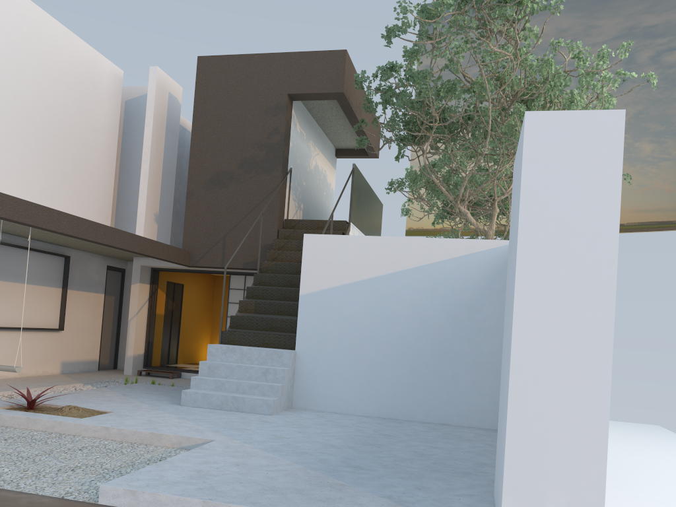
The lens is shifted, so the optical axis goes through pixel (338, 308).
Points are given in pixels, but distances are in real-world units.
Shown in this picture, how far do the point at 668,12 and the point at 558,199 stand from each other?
1960 cm

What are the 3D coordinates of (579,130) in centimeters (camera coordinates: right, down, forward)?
(124, -91, 299)

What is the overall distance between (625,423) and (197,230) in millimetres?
11244

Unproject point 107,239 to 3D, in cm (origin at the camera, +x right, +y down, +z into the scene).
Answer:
(-315, -95, 799)

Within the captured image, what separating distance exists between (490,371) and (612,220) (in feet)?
13.7

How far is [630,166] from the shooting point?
18.4m

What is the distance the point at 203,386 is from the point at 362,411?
198 centimetres

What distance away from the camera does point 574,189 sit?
2980 millimetres

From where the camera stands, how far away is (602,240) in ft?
9.63

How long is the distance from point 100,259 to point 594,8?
18.0 m

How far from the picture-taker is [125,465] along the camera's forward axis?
14.6 feet

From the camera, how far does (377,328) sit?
7249mm

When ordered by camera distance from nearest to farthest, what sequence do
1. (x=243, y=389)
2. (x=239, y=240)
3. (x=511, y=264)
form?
(x=511, y=264) → (x=243, y=389) → (x=239, y=240)

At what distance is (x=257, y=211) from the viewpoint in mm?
9995

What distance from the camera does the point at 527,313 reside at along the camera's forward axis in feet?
9.85

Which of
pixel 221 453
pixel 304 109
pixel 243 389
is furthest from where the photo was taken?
pixel 304 109

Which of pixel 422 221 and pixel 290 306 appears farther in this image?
pixel 422 221

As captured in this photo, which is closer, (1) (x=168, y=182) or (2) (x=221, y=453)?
(2) (x=221, y=453)

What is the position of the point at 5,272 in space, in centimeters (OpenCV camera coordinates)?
(-499, -54, 876)

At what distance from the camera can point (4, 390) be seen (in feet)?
25.0

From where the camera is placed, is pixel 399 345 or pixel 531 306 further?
pixel 399 345

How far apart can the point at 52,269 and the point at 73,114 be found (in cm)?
270

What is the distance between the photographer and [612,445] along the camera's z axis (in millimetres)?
10953
